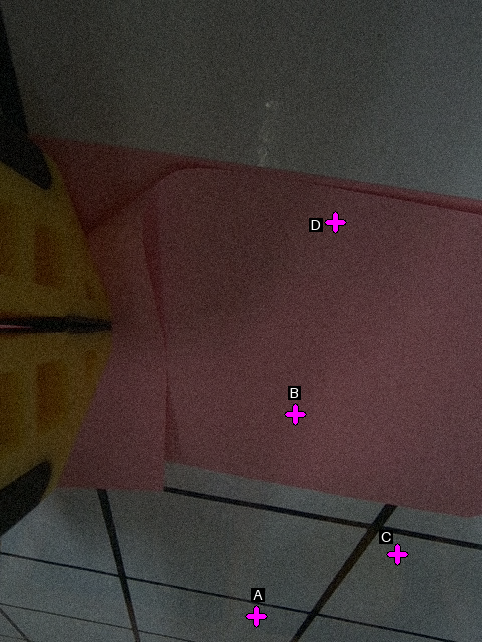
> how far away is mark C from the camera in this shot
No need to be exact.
15 cm
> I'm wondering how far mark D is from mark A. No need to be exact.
23 cm
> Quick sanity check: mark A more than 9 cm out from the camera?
Yep
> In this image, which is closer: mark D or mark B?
Mark D
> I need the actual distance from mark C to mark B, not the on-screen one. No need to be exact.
9 cm
